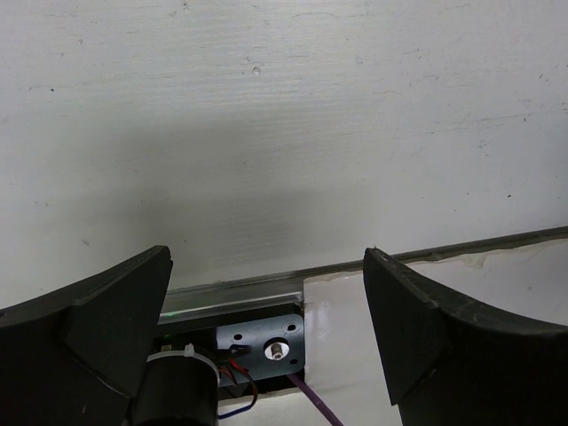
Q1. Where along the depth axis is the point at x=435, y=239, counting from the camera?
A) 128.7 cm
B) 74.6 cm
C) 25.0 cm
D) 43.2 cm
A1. C)

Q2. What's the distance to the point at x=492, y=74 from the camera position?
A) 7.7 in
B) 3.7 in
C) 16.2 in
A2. A)

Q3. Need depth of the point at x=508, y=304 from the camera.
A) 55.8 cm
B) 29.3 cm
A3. B)

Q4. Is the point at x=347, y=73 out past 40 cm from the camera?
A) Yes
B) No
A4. B)

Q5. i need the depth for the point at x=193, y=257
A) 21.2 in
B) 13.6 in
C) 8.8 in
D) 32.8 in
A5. C)

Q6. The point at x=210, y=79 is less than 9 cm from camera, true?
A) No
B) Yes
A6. A)

